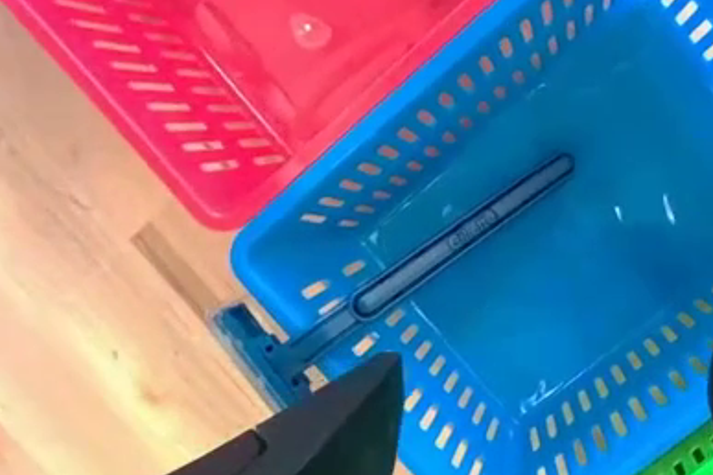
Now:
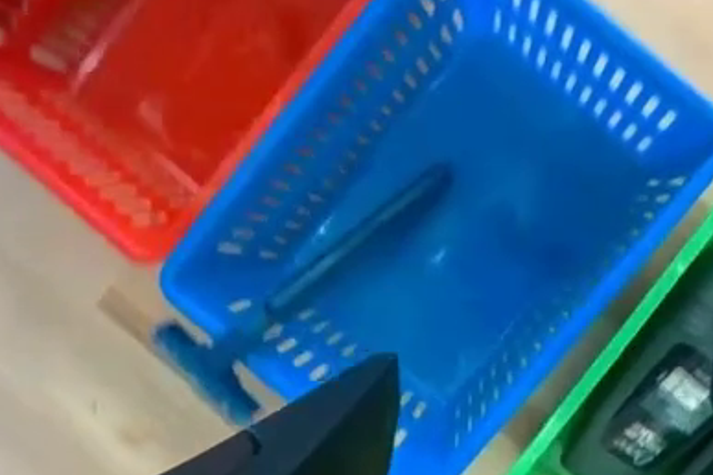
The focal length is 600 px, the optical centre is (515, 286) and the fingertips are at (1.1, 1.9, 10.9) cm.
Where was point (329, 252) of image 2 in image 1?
[433, 245]
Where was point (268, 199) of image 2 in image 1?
[367, 166]
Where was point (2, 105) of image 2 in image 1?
out of view
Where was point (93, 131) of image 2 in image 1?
[157, 41]
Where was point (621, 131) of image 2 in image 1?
out of view
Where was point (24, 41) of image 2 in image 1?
out of view
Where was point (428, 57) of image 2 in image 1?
[579, 22]
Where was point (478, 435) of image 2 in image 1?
out of view
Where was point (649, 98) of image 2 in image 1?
out of view
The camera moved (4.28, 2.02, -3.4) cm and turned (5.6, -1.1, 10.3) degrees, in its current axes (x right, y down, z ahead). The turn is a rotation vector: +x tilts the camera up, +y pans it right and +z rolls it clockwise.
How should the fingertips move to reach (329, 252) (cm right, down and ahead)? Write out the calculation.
In image 1: (433, 245)
Lens distortion: small
With the camera's turn undone = (433, 245) rotated by (-5.6, 1.1, -10.3) degrees = (444, 318)
Parallax in x = 444 − 329 = 115 px
Pixels from centre = 444 − 515 = -71 px
Depth = (focal length × move right − pixels from centre × move ahead) ÷ parallax = (600 × 4.28 − (-71) × (-3.4)) ÷ 115 = (2568 − 241.4) ÷ 115 = 2326.6 ÷ 115 = 20.2 cm
Right of the camera = (x − centre x) × depth ÷ focal length = (329 − 515) × 20.2 ÷ 600 = -6.3 cm
Down from the camera = (y − centre y) × depth ÷ focal length = (252 − 286) × 20.2 ÷ 600 = -1.1 cm
From the fingertips = (right, down, depth) − fingertips = (-6.3, -1.1, 20.2) − (1.1, 1.9, 10.9) = (-7.4, -3.0, 9.3) cm
Would the fingertips close on that exact spot? no
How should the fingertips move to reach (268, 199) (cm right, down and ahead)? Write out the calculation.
In image 1: (367, 166)
Lens distortion: small
With the camera's turn undone = (367, 166) rotated by (-5.6, 1.1, -10.3) degrees = (367, 253)
Parallax in x = 367 − 268 = 99 px
Pixels from centre = 367 − 515 = -148 px
Depth = (focal length × move right − pixels from centre × move ahead) ÷ parallax = (600 × 4.28 − (-148) × (-3.4)) ÷ 99 = (2568 − 503.2) ÷ 99 = 2064.8 ÷ 99 = 20.9 cm
Right of the camera = (x − centre x) × depth ÷ focal length = (268 − 515) × 20.9 ÷ 600 = -8.6 cm
Down from the camera = (y − centre y) × depth ÷ focal length = (199 − 286) × 20.9 ÷ 600 = -3.0 cm
From the fingertips = (right, down, depth) − fingertips = (-8.6, -3.0, 20.9) − (1.1, 1.9, 10.9) = (-9.7, -4.9, 10.0) cm
Would the fingertips close on that exact spot? no
